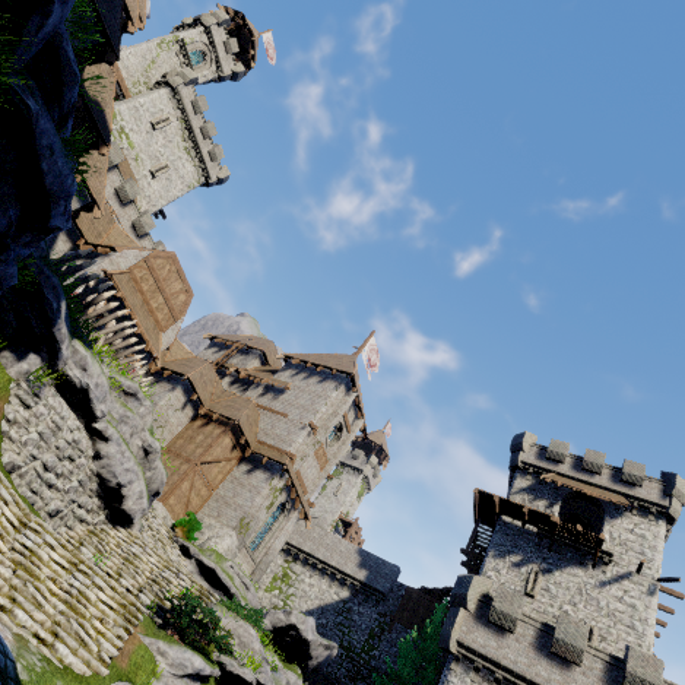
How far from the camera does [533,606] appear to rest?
2962 cm

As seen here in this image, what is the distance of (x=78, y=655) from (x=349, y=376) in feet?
87.2

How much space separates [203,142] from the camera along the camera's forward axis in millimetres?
50994

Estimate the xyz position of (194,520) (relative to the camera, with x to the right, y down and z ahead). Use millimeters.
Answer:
(-8358, 10062, 25939)

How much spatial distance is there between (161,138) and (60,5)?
4686cm

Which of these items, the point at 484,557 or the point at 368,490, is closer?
the point at 484,557

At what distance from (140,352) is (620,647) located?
32.4 meters

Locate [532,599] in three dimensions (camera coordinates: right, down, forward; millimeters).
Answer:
(12016, 16400, 29952)

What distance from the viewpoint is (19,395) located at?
13.2 m

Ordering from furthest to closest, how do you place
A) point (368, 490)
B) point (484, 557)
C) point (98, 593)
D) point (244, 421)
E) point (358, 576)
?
point (368, 490), point (358, 576), point (484, 557), point (244, 421), point (98, 593)

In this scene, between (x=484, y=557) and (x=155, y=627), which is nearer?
(x=155, y=627)

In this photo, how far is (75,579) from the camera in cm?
1203

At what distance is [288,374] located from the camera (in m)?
37.7

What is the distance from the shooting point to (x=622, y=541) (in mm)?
31813

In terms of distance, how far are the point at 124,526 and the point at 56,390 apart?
22.3 feet

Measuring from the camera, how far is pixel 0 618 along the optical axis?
931 centimetres

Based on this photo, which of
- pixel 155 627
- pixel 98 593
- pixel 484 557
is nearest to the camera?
pixel 98 593

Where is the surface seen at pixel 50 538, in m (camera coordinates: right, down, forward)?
(-7.84, 5.25, 12.20)

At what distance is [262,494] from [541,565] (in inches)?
755

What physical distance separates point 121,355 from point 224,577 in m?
13.6

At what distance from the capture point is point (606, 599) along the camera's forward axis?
96.1 feet

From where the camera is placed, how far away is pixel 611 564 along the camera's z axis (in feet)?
101

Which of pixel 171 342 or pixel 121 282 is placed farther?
pixel 171 342
